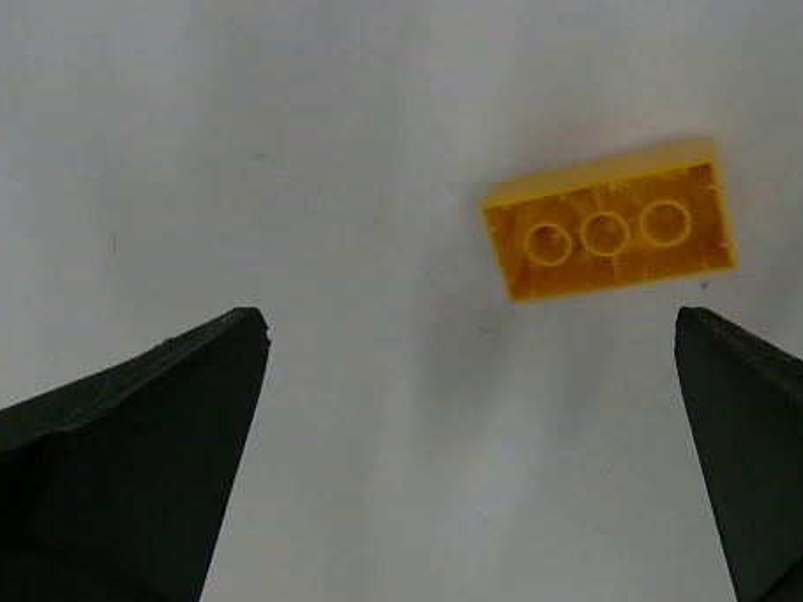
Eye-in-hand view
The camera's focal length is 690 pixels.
(1) How far should the hand move laterally to line up with the yellow lego in mm? Roughly is fine.
Solution: right 43
(2) What's the distance to the yellow lego from the camera position in mm? Roughly is fine.
Solution: 185
